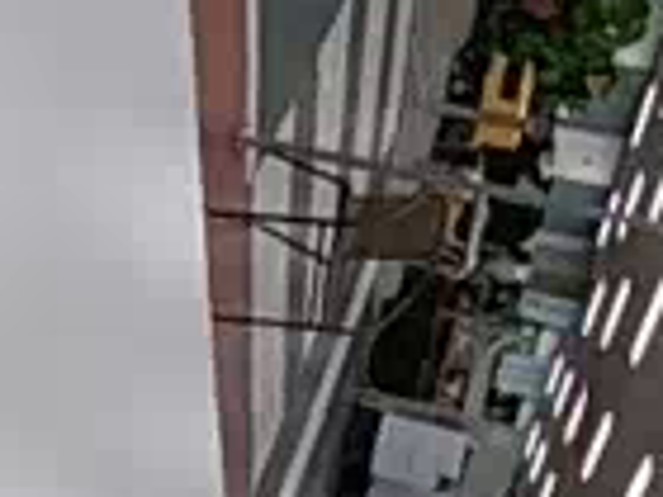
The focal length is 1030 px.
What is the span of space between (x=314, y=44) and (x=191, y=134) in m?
3.812

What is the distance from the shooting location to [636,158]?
32.879 feet

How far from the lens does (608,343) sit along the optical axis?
9766 millimetres

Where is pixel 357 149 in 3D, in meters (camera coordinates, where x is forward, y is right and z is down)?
(5.512, 0.111, -0.517)

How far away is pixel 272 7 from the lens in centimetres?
357.9

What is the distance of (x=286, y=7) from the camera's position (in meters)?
3.752

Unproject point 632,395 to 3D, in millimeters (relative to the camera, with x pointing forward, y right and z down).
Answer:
(8614, 2329, 1178)

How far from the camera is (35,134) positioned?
32.9 centimetres

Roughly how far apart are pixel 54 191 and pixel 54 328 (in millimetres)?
58

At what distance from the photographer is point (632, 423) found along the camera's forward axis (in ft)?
27.719

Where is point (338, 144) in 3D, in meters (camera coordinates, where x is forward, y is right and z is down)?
(5.077, 0.012, -0.501)

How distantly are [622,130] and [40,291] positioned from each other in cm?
1015.8

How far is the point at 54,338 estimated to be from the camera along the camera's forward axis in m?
0.381

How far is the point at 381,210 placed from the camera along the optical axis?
12.018 feet

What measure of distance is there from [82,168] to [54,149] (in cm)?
2.9

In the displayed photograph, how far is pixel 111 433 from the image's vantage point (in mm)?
473
